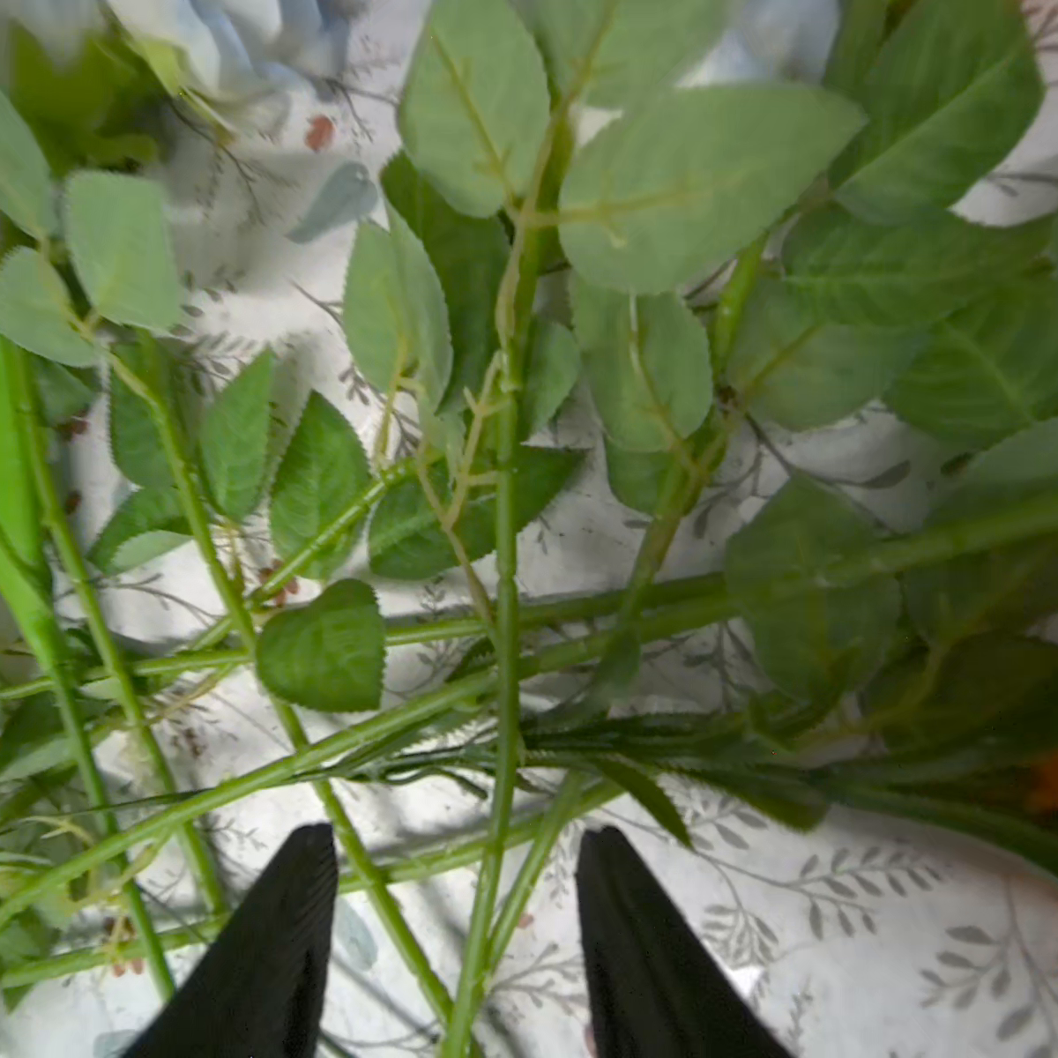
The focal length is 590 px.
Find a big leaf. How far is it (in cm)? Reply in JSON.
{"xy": [684, 178], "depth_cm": 10.4}
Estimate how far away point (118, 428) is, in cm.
20.0
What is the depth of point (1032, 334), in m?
0.115
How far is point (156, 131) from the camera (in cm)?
21.0
